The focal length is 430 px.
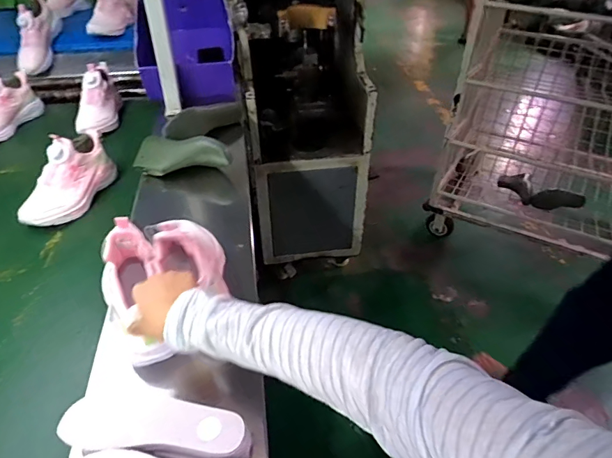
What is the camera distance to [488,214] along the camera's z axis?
1.594 meters

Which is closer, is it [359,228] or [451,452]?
[451,452]

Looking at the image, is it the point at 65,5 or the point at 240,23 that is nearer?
the point at 240,23

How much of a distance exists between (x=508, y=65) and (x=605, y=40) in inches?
30.82

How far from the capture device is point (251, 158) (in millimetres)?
1262

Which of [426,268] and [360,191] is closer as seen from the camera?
[360,191]

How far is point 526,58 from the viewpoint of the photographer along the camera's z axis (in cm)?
153.9

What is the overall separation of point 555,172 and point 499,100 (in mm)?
325

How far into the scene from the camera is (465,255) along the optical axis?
174.7 centimetres

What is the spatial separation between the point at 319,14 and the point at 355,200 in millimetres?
571

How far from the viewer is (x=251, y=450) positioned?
0.520 meters

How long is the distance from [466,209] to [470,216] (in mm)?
30

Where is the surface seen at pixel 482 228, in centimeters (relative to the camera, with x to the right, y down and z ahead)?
(67.2, -0.1, 163.6)

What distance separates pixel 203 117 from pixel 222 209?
0.233m

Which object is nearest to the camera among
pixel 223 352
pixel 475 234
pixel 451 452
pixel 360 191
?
pixel 451 452

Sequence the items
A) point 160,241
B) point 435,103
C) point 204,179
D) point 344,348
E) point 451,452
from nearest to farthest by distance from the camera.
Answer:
point 451,452
point 344,348
point 160,241
point 204,179
point 435,103

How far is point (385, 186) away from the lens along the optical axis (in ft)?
6.214

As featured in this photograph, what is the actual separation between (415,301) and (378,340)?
1.183 m

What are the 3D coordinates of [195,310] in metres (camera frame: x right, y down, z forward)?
(-0.118, 0.088, 0.461)

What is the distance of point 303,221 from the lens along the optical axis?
1.459 m

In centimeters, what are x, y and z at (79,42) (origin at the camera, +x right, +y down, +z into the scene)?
(-73.2, -60.6, 139.3)

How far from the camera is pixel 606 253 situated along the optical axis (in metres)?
1.475

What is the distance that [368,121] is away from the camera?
1252mm
